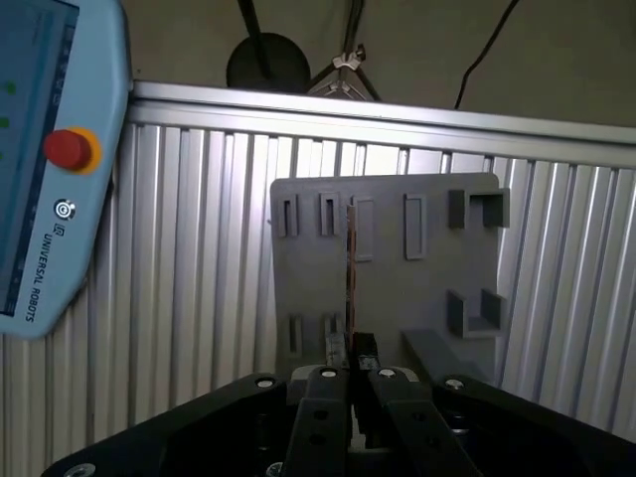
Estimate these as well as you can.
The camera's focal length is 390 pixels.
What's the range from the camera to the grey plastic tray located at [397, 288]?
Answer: 36.3 cm.
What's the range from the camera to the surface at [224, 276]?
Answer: 36.7 cm.
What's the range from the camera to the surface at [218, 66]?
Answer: 108.9 cm.
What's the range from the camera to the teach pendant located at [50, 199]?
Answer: 31.7 cm.
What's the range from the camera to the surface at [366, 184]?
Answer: 35.1 cm.
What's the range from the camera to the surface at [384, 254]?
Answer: 35.8 cm.
